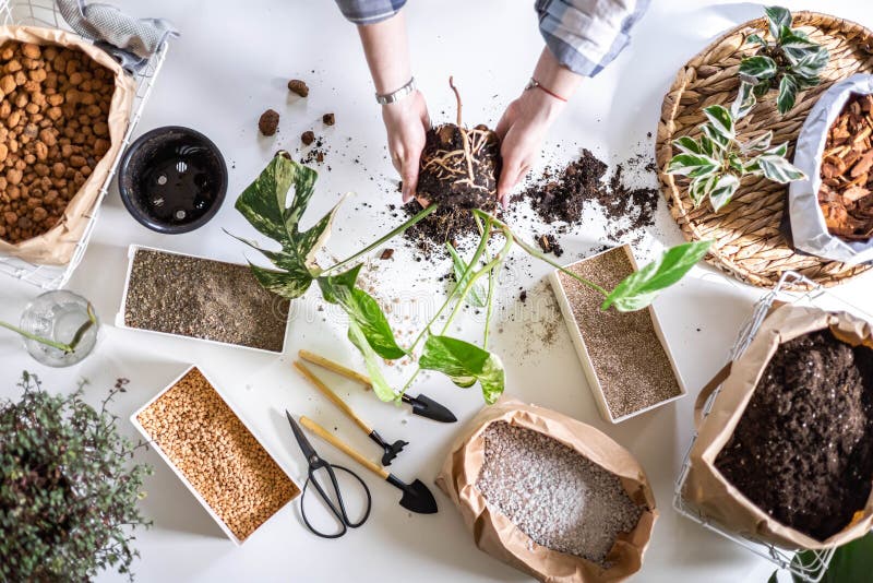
1. 0.8 meters: is the dark soil pile at pixel column 589, row 190 farther than that from the camera? (Y/N)
Y.
2. 2.4 meters: is the white tray of vermiculite at pixel column 617, row 341 farther than that from the camera? (Y/N)
N.
3. 0.7 meters: is the black plastic pot farther than that from the camera? (Y/N)
Y.
